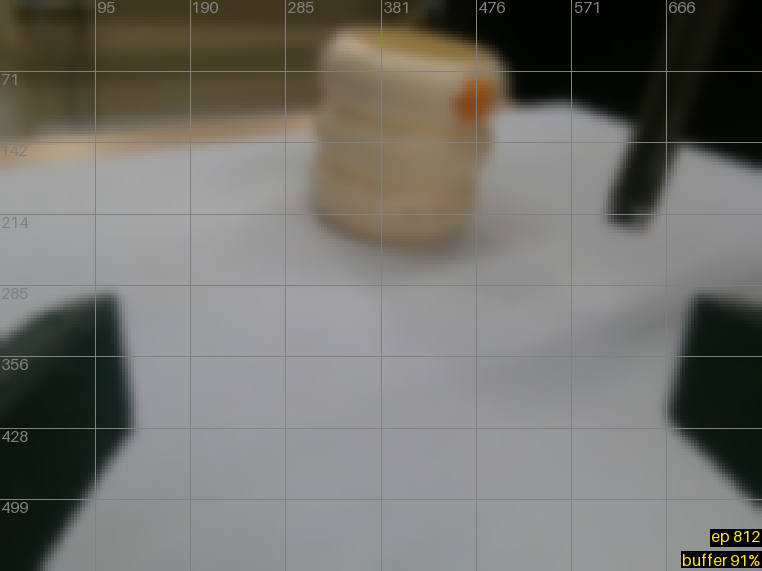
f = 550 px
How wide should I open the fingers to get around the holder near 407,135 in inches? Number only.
3.7

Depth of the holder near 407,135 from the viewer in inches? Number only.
10.9

